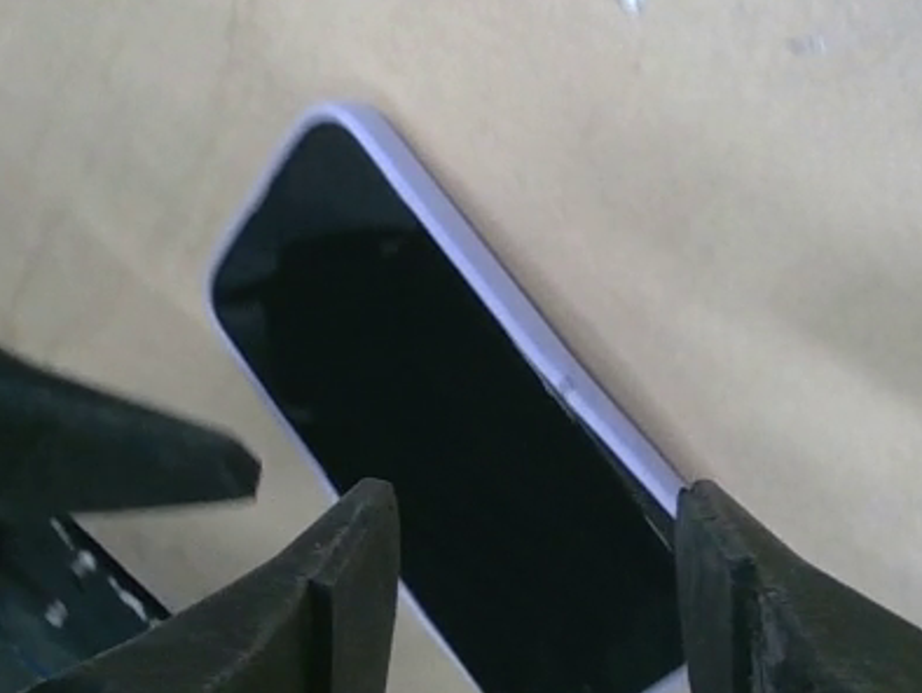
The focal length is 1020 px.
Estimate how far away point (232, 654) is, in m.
0.083
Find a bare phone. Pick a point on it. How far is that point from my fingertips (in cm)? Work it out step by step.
Where the fingertips would meet: at (536, 502), depth ≈ 15.0 cm
Bare phone: at (429, 387), depth ≈ 23.2 cm
Forward = object depth − fingertip depth = 23.2 − 15.0 = 8.2 cm
Right of the fingertips ≈ -2.5 cm
Down from the fingertips ≈ -1.8 cm
Distance = √(forward² + right² + down²) = √(8.2² + (-2.5)² + (-1.8)²) = 8.8 cm
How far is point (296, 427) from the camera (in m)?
0.261
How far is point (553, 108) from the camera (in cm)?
21.1
